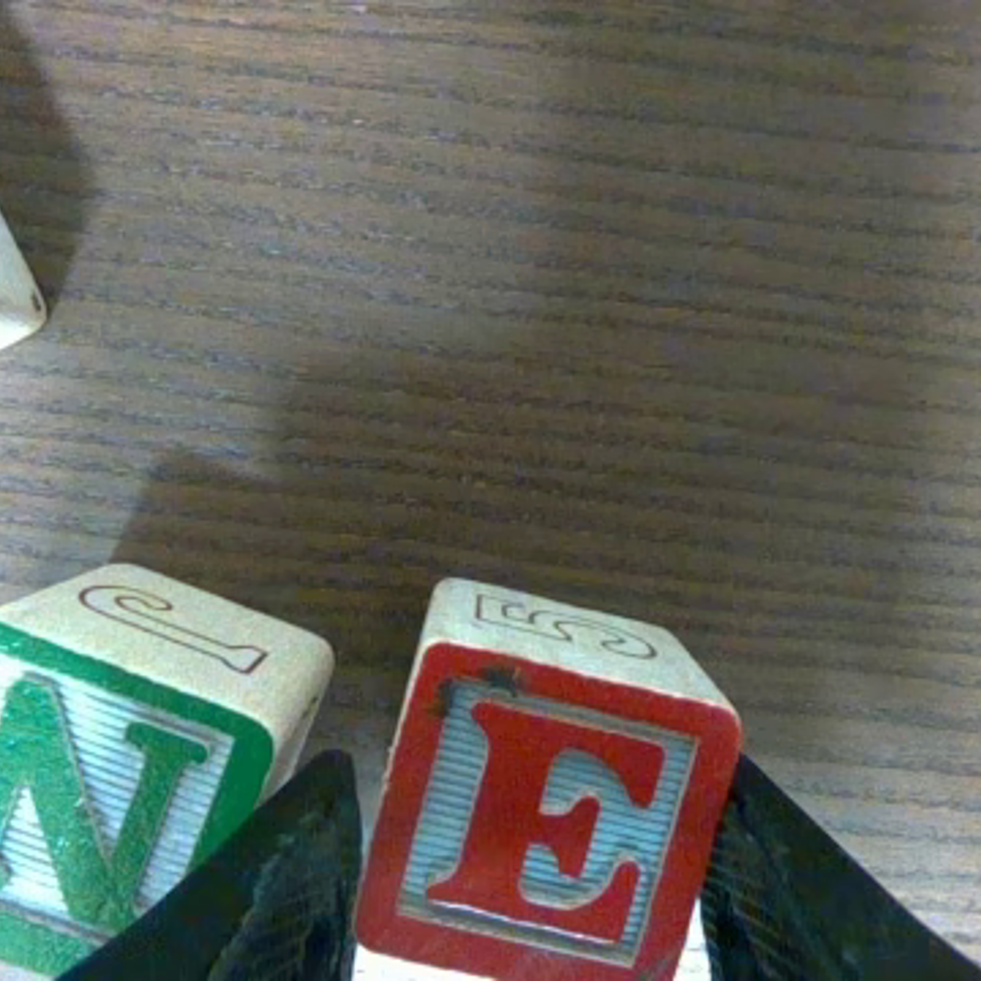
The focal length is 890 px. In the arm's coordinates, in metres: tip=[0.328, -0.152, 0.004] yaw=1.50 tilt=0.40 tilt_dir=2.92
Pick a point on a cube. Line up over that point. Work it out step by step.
Cube: pixel (565, 739)
Where the gripper would land: (513, 804)
Offset right in the picture ~ 0.004 m
Offset up in the picture ~ 0.013 m
Picture right, in the arm's axes = (cos(yaw), sin(yaw)) = (cos(1.50), sin(1.50)) = (0.071, 0.997)
Picture up, in the arm's axes = (-sin(yaw), cos(yaw)) = (-0.997, 0.071)
Move = offset right * picture right + offset up * picture up = 0.004 * (0.071, 0.997) + 0.013 * (-0.997, 0.071) = (-0.013, 0.005) m
Target = tip + move = (0.328, -0.152) + (-0.013, 0.005) = (0.315, -0.147) m
Length of the move = sqrt((-0.013)**2 + 0.005**2) = 0.014 m
Lined up before the move (within 0.02 m)? 0.014 < 0.02, so yes
